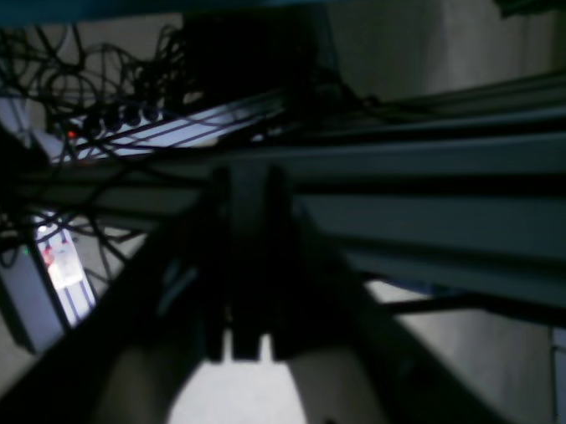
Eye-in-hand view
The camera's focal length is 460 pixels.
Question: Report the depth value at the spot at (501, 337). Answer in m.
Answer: 2.071

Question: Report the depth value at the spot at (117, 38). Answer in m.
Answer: 0.933

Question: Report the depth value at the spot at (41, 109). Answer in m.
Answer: 0.828

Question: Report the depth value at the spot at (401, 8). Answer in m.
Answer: 1.543

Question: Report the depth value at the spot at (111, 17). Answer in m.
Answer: 0.191

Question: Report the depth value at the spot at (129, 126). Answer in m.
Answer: 0.927

